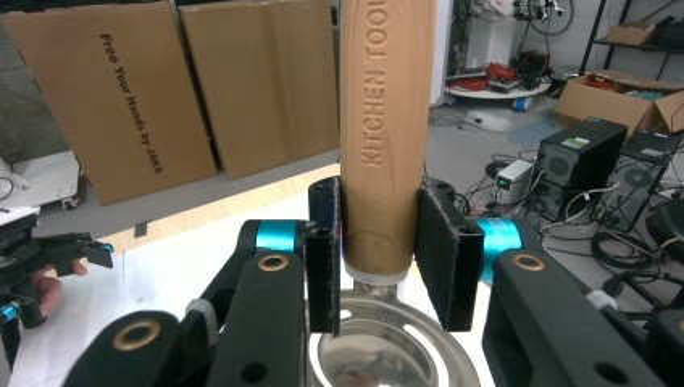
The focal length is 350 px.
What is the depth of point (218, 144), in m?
1.931
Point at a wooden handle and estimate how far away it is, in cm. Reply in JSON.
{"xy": [387, 26], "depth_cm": 8.2}
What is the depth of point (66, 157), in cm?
228.3
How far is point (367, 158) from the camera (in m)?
0.092
